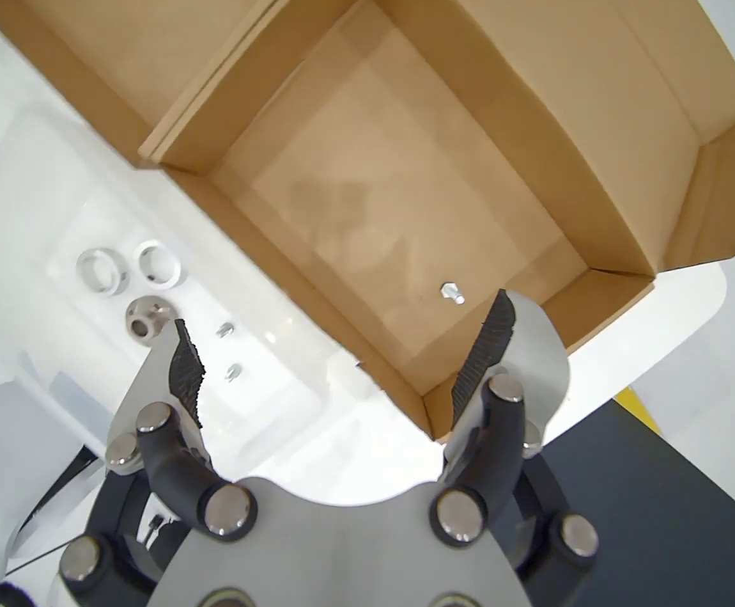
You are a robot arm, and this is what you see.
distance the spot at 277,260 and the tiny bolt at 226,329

Around 10.1 centimetres

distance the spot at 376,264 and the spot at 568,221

Around 16.9 centimetres

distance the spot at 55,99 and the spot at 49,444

Around 41.3 centimetres

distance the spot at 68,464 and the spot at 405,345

Around 48.0 centimetres

